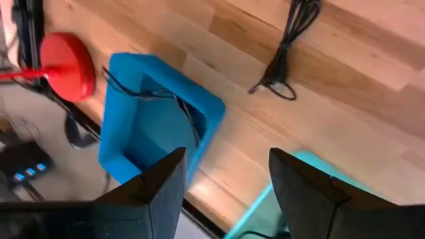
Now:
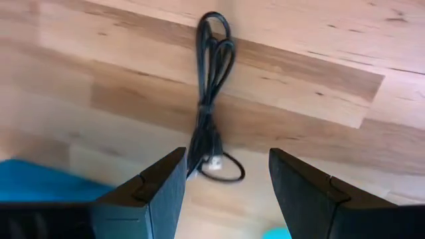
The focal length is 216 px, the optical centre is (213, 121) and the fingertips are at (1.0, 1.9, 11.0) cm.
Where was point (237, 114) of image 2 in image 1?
[304, 57]
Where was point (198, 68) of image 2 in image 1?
[288, 17]
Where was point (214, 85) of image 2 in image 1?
[296, 31]
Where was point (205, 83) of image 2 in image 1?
[289, 29]
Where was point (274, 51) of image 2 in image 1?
[352, 16]
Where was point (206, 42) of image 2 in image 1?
out of view
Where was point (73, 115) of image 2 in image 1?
[195, 34]
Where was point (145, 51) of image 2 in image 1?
out of view
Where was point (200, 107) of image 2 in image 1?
[281, 45]
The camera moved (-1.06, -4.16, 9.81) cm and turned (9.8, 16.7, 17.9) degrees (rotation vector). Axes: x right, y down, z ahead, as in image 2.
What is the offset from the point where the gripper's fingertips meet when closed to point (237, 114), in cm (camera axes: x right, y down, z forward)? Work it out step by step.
In image 1: (304, 57)
Lens distortion: small
With the camera's turn undone = (304, 57) rotated by (-9.8, -16.7, -17.9) degrees = (219, 85)
Disparity in y = 85 - 114 = -29 px
Pixels from centre = 85 - 121 = -36 px
Depth = (focal length · move down - pixels from centre · move ahead) / disparity = (216 · (-4.16) - (-36) · 9.81) / (-29) = (-898.56 - (-353.16)) / (-29) = -545.4 / (-29) = 18.8 cm
Right of the camera = (x - centre x) · depth / focal length = (237 - 213) · 18.8 / 216 = 2.1 cm
Down from the camera = (y - centre y) · depth / focal length = (114 - 121) · 18.8 / 216 = -0.6 cm
Offset = (right, down, depth) - fingertips = (2.1, -0.6, 18.8) - (1.0, 1.9, 11.0) = (1.1, -2.5, 7.8) cm
Between the fingers? no
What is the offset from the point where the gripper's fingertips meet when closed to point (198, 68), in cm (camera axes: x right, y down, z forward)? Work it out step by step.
In image 1: (288, 17)
Lens distortion: small, but the point shifts too little to triangulate reliably
Depth by eye ≈ 17.1 cm
Right of the camera = (x - centre x) · depth / focal length = (198 - 213) · 17.1 / 216 = -1.2 cm
Down from the camera = (y - centre y) · depth / focal length = (68 - 121) · 17.1 / 216 = -4.2 cm
Offset = (right, down, depth) - fingertips = (-1.2, -4.2, 17.1) - (1.0, 1.9, 11.0) = (-2.2, -6.1, 6.1) cm
Between the fingers? no
